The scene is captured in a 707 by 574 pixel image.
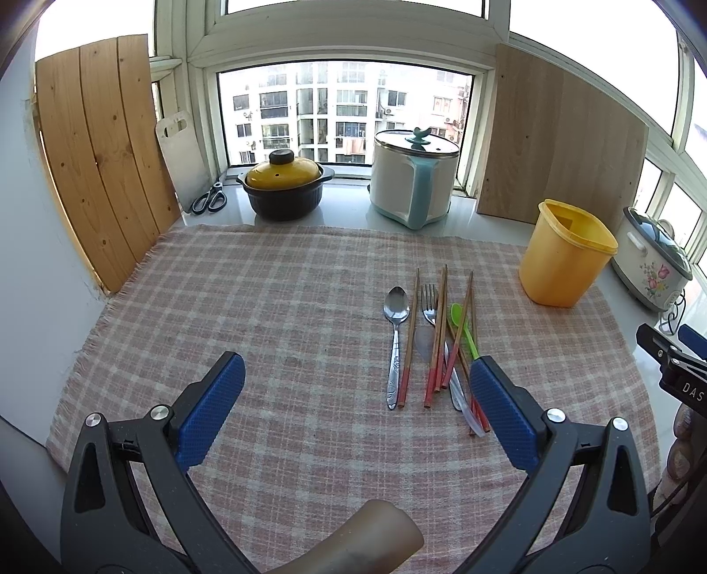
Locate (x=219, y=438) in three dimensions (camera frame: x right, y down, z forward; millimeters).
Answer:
(-140, 166, 221)

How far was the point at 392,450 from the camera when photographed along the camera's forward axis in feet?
0.744

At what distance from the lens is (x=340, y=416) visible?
0.829 feet

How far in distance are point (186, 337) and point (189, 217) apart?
0.342 metres

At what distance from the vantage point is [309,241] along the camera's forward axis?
458 millimetres

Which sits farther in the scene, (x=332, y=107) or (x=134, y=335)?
(x=332, y=107)

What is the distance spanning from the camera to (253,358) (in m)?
0.295

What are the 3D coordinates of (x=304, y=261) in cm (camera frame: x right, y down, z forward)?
(-7.8, -2.7, 42.2)

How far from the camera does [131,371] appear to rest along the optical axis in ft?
0.835

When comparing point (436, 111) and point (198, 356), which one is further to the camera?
point (436, 111)

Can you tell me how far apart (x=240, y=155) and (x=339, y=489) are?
0.770 m

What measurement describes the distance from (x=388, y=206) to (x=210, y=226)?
0.359 m

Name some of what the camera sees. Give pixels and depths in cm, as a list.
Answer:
- fork (429, 303): 36.8 cm
- checked cloth (265, 309): 34.9 cm
- steel spoon (396, 340): 32.0 cm

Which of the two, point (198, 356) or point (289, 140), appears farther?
point (289, 140)

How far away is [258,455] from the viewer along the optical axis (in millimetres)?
215

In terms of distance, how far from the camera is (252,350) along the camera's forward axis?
30.3 cm

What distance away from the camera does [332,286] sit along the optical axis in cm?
38.4
